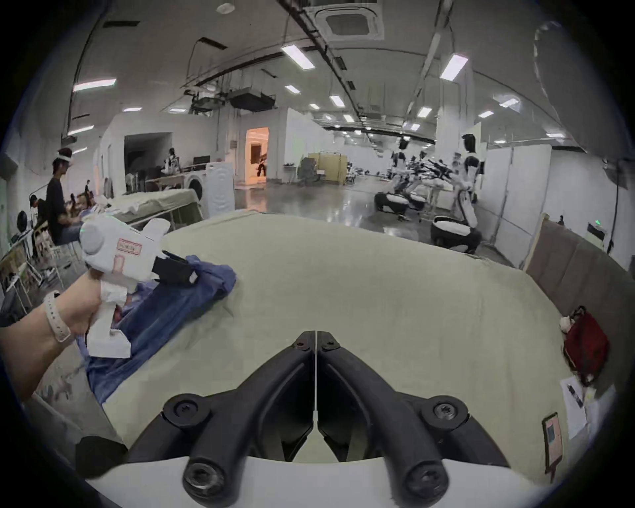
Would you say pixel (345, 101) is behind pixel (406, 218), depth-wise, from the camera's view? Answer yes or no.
Yes.
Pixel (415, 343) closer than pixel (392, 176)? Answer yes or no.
Yes.
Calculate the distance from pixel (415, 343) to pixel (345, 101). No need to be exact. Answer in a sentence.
They're about 27ft apart.
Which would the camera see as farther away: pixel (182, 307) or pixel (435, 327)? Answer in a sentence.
Pixel (435, 327) is further away.
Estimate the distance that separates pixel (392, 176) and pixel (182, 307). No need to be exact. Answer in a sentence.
It comes to 13ft.
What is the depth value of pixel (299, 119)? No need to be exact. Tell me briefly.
About 20ft.
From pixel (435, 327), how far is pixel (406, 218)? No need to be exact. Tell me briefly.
Around 11ft.
